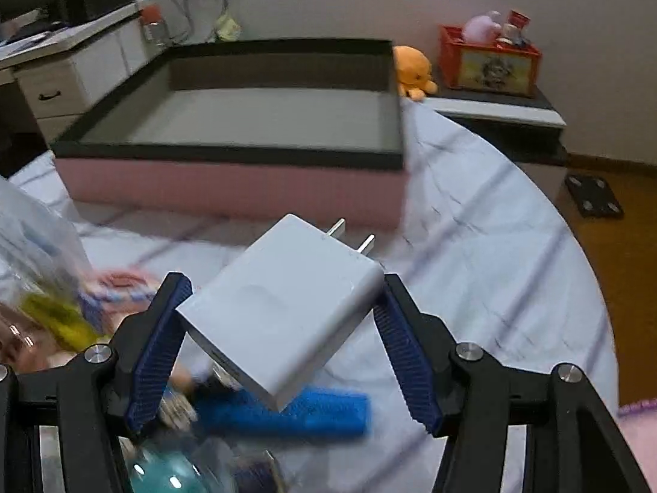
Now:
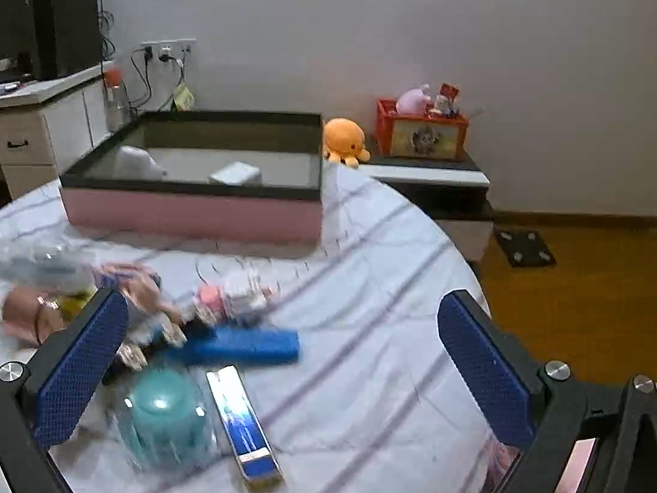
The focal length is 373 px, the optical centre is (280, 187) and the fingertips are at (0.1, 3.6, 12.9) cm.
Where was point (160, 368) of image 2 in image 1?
[160, 452]
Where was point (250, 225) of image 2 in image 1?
[303, 202]
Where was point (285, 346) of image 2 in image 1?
[347, 418]
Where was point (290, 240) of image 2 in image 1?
[359, 225]
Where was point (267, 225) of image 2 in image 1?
[327, 204]
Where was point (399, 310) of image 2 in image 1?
[512, 344]
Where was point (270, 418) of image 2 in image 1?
out of view
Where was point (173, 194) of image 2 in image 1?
[197, 162]
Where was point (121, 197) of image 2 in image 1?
[130, 168]
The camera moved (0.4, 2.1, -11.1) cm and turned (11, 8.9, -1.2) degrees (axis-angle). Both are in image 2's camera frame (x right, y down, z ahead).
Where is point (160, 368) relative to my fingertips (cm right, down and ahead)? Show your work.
Same point in image 1: (160, 452)
Lens distortion: too large to triangulate
Estimated depth ~ 19.9 cm
Right of the camera ~ -7.3 cm
Down from the camera ~ 11.0 cm
From the fingertips = (right, down, depth) - fingertips = (-7.3, 11.0, 19.9) - (0.1, 3.6, 12.9) = (-7.4, 7.4, 7.0) cm
Is that point where the fingertips would close? no
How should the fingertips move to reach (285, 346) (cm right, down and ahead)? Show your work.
Same point in image 1: (347, 418)
Lens distortion: too large to triangulate
Estimated depth ~ 22.8 cm
Right of the camera ~ 0.3 cm
Down from the camera ~ 10.4 cm
From the fingertips = (right, down, depth) - fingertips = (0.3, 10.4, 22.8) - (0.1, 3.6, 12.9) = (0.2, 6.8, 9.9) cm
Is that point where the fingertips would close? no
